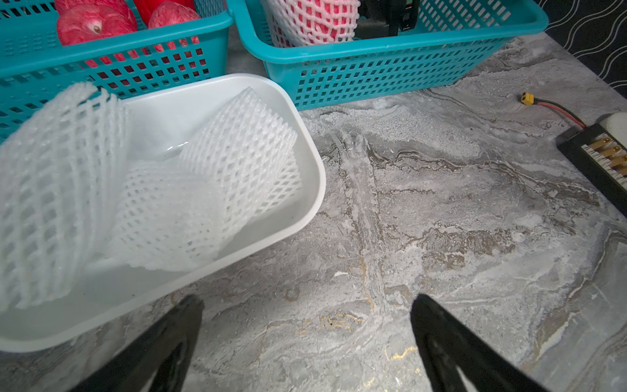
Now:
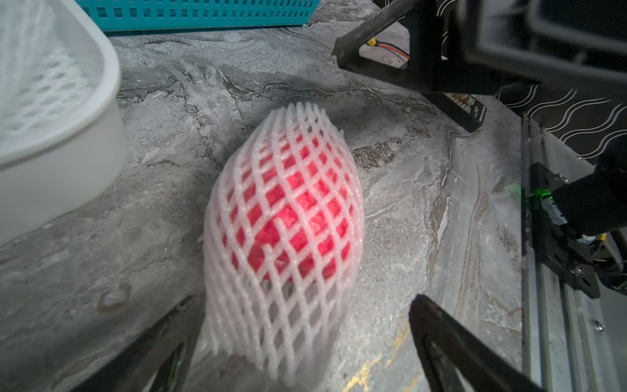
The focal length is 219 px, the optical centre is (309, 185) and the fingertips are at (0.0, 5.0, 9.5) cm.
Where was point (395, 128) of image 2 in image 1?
[526, 215]
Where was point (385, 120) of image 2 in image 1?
[516, 203]
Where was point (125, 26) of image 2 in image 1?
[313, 103]
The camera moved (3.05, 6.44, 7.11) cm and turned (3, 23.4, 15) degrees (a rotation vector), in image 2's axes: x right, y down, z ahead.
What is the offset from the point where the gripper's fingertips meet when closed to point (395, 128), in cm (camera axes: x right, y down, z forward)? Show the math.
In image 1: (526, 215)
Lens distortion: small, but non-square pixels can throw off triangulation
Estimated depth ≈ 28.0 cm
Right of the camera ≈ 11.0 cm
Down from the camera ≈ -6.8 cm
Offset = (right, down, depth) - fingertips = (11.0, -6.8, 28.0) - (0.0, 5.0, 9.5) = (11.0, -11.8, 18.5) cm
Between the fingers? no
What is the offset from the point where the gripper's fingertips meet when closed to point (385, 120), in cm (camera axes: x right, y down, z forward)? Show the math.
In image 1: (516, 203)
Lens distortion: small, but non-square pixels can throw off triangulation
Estimated depth ≈ 28.2 cm
Right of the camera ≈ 9.9 cm
Down from the camera ≈ -7.8 cm
Offset = (right, down, depth) - fingertips = (9.9, -7.8, 28.2) - (0.0, 5.0, 9.5) = (9.9, -12.8, 18.7) cm
Between the fingers? no
